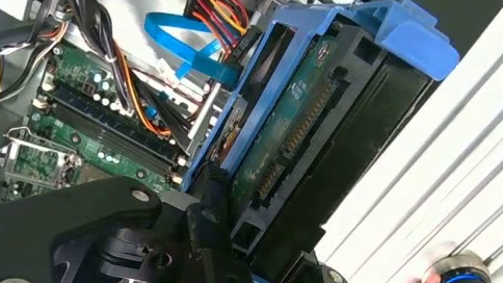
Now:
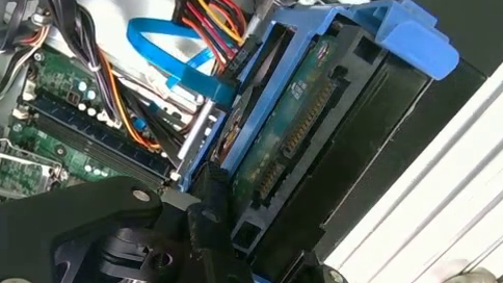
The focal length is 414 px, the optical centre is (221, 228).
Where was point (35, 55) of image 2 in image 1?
[54, 49]
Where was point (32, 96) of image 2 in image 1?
[51, 86]
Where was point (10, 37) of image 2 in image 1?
[36, 32]
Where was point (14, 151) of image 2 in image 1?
[32, 138]
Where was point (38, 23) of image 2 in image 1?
[59, 19]
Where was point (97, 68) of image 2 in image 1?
[113, 59]
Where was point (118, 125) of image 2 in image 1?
[131, 113]
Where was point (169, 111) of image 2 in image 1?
[177, 102]
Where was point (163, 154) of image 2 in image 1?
[171, 141]
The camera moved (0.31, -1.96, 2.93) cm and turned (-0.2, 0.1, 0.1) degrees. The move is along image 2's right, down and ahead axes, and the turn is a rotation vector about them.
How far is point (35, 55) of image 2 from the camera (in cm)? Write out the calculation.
Match in image 1: (54, 49)
Lens distortion: small
With the camera's turn undone = (54, 49) rotated by (0.2, -0.1, -0.1) degrees = (53, 47)
Parallax in x = 53 - 35 = 18 px
Pixels from centre = 53 - 221 = -168 px
Depth = (focal length * move right - pixels from centre * move ahead) / parallax = (414 * 0.31 - (-168) * 2.93) / 18 = (128.34 - (-492.24)) / 18 = 620.58 / 18 = 34.5 cm
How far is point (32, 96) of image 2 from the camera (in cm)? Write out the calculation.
Match in image 1: (51, 86)
Lens distortion: small
With the camera's turn undone = (51, 86) rotated by (0.2, -0.1, -0.1) degrees = (50, 85)
Parallax in x = 50 - 32 = 18 px
Pixels from centre = 50 - 221 = -171 px
Depth = (focal length * move right - pixels from centre * move ahead) / parallax = (414 * 0.31 - (-171) * 2.93) / 18 = (128.34 - (-501.03)) / 18 = 629.37 / 18 = 35.0 cm
